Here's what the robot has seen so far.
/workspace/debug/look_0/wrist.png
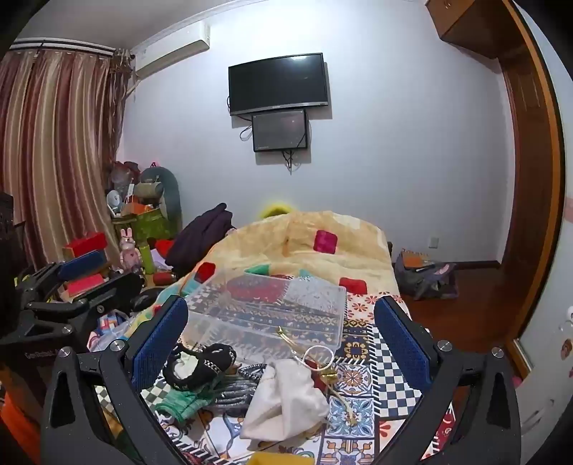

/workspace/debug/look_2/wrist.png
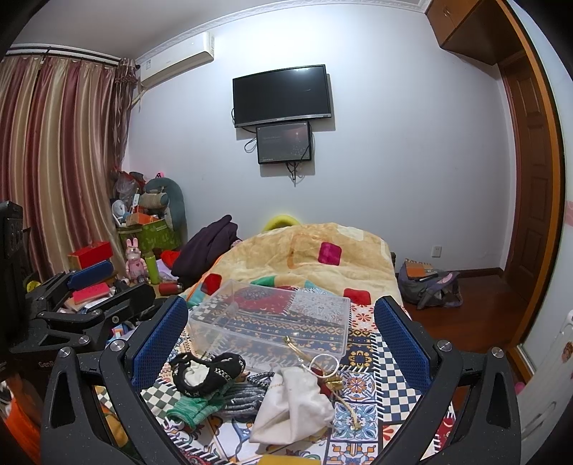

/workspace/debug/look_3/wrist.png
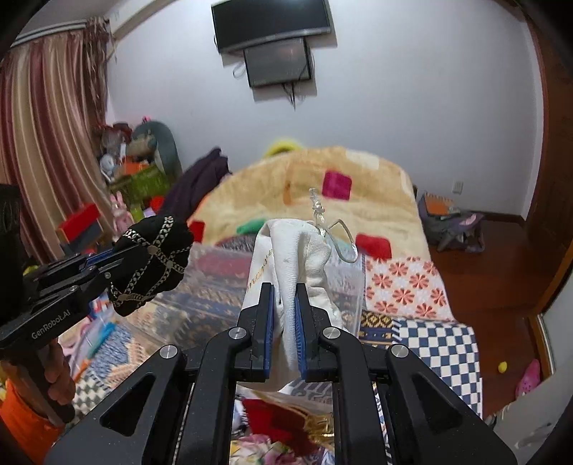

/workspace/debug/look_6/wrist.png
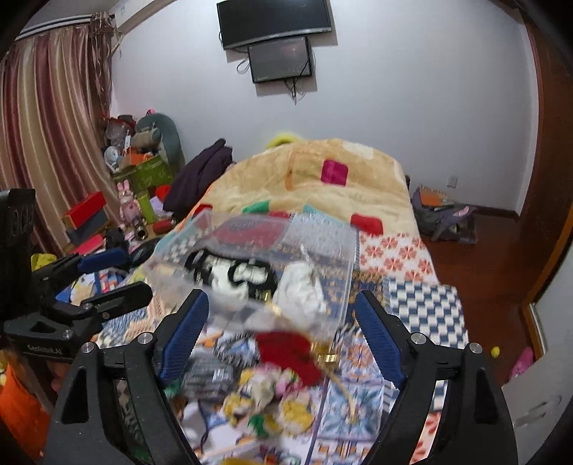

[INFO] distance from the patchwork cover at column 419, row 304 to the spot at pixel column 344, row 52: 147 centimeters
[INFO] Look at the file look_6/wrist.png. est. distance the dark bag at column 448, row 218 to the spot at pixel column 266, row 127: 135 centimeters
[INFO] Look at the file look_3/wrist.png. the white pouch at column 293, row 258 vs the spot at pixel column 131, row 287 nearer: The white pouch at column 293, row 258
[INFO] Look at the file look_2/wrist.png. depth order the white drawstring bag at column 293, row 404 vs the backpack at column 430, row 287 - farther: The backpack
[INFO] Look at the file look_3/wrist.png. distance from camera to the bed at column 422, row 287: 34 centimeters
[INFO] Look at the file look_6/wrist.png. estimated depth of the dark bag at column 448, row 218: 104 centimeters
